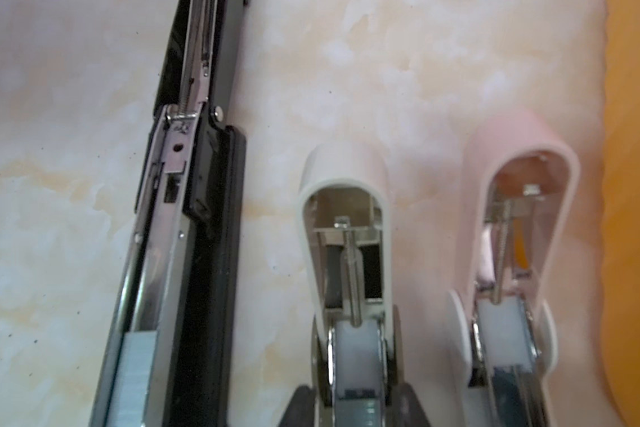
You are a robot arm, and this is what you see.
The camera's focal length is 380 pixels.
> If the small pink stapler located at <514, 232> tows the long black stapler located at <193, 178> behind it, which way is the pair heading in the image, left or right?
right
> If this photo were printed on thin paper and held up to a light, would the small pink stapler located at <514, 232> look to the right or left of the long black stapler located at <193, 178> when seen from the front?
right
